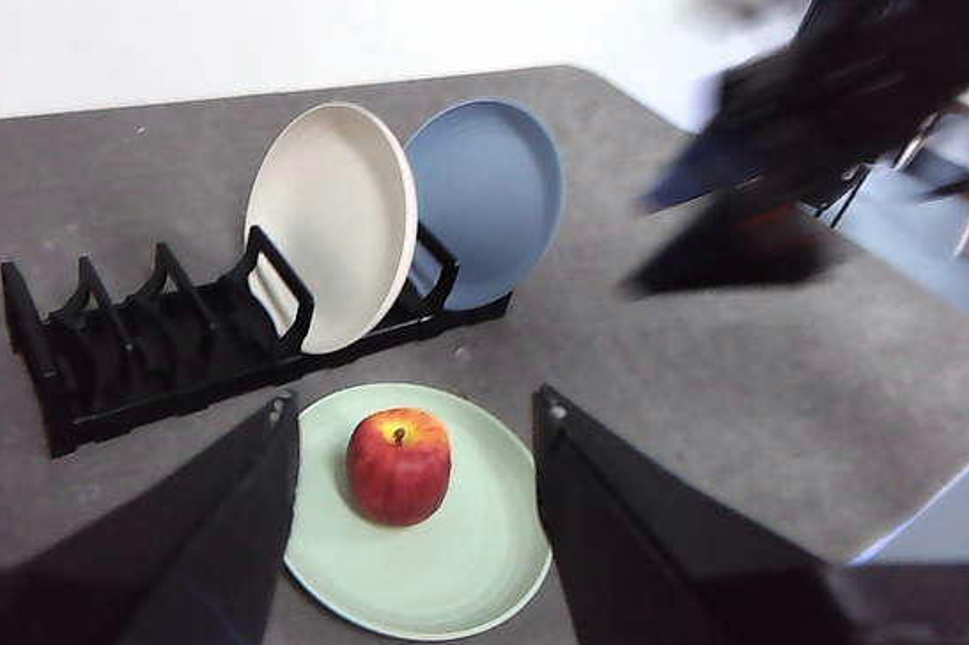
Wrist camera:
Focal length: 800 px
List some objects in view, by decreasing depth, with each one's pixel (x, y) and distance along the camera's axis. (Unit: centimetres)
blue plate: [488, 172]; 72.1 cm
white plate: [335, 192]; 66.3 cm
black dish rack: [100, 367]; 58.0 cm
light green plate: [465, 571]; 53.1 cm
red apple: [399, 459]; 52.2 cm

